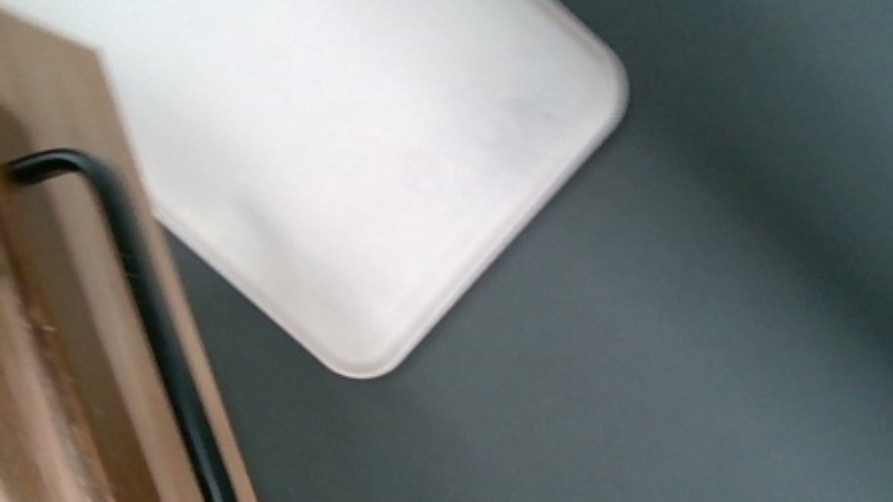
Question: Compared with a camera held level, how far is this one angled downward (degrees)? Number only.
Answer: 84

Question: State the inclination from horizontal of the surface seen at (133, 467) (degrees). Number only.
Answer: 85

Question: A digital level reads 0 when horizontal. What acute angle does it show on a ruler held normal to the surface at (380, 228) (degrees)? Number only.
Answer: 90

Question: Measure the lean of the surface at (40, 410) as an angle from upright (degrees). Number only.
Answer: 17

